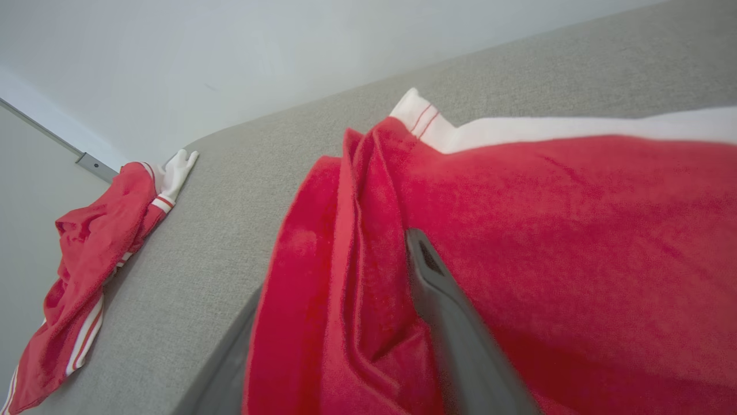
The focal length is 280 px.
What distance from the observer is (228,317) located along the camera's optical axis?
18.2cm

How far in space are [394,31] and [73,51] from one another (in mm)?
675

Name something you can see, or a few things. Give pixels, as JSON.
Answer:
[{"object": "shorts", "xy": [575, 230]}]

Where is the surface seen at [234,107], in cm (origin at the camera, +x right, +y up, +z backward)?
(-27.5, 20.2, -57.6)

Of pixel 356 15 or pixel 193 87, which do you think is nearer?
pixel 356 15

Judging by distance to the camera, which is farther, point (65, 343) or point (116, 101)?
point (116, 101)

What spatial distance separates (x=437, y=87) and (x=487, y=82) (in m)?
0.041

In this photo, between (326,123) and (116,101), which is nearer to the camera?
(326,123)

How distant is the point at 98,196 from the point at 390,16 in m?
0.966

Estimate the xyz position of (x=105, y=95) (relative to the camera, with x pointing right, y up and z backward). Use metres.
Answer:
(-0.623, 0.262, -0.643)

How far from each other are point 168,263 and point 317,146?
0.169m

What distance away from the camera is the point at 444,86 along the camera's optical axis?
0.233 meters

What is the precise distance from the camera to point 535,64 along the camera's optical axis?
20.3cm

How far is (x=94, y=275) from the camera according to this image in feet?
0.844

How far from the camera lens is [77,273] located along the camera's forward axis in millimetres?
265

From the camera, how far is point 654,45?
0.548 ft

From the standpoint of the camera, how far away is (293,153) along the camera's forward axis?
10.31 inches

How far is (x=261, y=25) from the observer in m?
0.424
